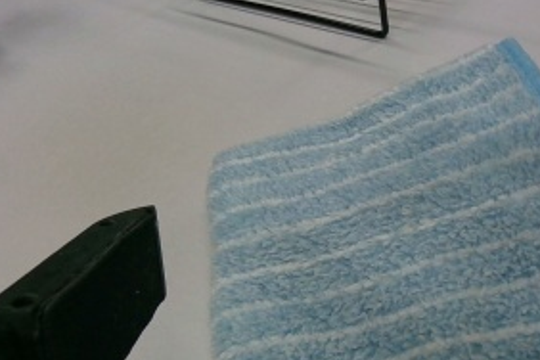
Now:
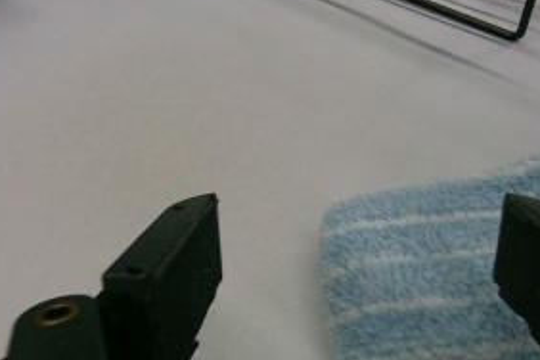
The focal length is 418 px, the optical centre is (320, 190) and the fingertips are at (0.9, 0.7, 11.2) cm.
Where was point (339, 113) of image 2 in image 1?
[247, 105]
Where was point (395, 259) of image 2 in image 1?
[254, 181]
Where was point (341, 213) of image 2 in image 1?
[221, 157]
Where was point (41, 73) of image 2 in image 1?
[25, 109]
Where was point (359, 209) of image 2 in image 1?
[233, 153]
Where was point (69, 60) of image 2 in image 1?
[48, 96]
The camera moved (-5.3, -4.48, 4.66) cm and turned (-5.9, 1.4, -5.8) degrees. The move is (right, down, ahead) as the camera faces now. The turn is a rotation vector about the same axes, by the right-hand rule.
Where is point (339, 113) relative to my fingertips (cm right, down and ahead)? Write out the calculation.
In image 1: (247, 105)
Lens distortion: small
Without the rotation = (247, 105) rotated by (5.9, -1.4, 5.8) degrees = (246, 51)
Parallax in x = 246 - 339 = -93 px
Pixels from centre = 246 - 320 = -74 px
Depth = (focal length * move right - pixels from centre * move ahead) / parallax = (418 * (-5.3) - (-74) * 4.66) / (-93) = (-2215.4 - (-344.84)) / (-93) = -1870.56 / (-93) = 20.1 cm
Right of the camera = (x - centre x) * depth / focal length = (339 - 320) * 20.1 / 418 = 0.9 cm
Down from the camera = (y - centre y) * depth / focal length = (113 - 190) * 20.1 / 418 = -3.7 cm
From the fingertips = (right, down, depth) - fingertips = (0.9, -3.7, 20.1) - (0.9, 0.7, 11.2) = (0.0, -4.4, 8.9) cm
Would closing now pinch that exact spot? no
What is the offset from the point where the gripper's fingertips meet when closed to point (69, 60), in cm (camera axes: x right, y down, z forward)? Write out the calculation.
In image 1: (48, 96)
Lens distortion: small
Without the rotation = (48, 96) rotated by (5.9, -1.4, 5.8) degrees = (38, 18)
Parallax in y = 18 - 60 = -42 px
Pixels from centre = 18 - 190 = -172 px
Depth = (focal length * move down - pixels from centre * move ahead) / parallax = (418 * (-4.48) - (-172) * 4.66) / (-42) = (-1872.64 - (-801.52)) / (-42) = -1071.12 / (-42) = 25.5 cm
Right of the camera: about -15.5 cm
Down from the camera: about -8.1 cm
From the fingertips = (right, down, depth) - fingertips = (-15.5, -8.1, 25.5) - (0.9, 0.7, 11.2) = (-16.4, -8.8, 14.3) cm
Would closing now pinch that exact spot? no
